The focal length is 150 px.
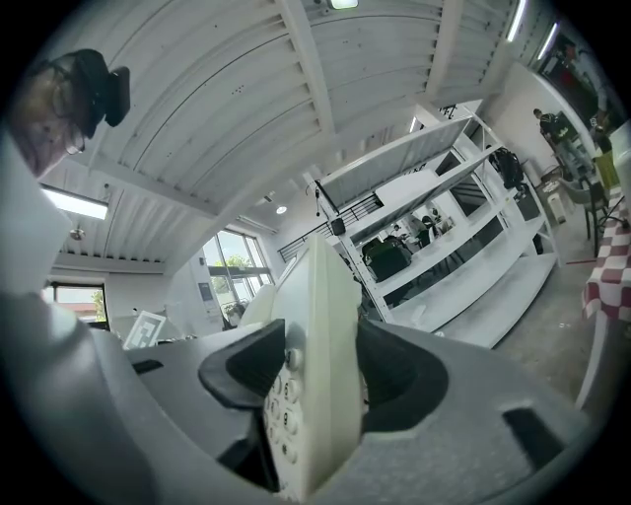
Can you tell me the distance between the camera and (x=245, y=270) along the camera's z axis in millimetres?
5285

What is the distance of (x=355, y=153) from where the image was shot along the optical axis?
590.4 centimetres

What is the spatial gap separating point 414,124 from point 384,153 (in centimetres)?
533.2

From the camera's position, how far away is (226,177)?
1.652m

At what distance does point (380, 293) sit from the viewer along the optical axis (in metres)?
0.842

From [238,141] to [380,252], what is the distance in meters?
1.819

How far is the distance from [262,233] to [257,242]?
0.579 meters

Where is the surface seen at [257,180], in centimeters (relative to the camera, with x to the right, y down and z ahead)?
(-78.3, -86.2, 179.6)

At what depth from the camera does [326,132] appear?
161.5cm

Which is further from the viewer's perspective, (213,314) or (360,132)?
(213,314)

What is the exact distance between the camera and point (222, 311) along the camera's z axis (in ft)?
10.547

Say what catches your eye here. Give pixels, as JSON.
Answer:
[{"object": "white telephone", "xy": [315, 334]}]

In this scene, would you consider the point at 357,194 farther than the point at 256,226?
No

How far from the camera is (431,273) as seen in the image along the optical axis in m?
2.489

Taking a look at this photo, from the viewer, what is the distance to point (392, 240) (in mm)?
1060

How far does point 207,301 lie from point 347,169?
388.1 centimetres

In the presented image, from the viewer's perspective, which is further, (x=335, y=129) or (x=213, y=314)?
(x=213, y=314)

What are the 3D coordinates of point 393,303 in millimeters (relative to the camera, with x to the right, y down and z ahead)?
(879, 656, 1515)
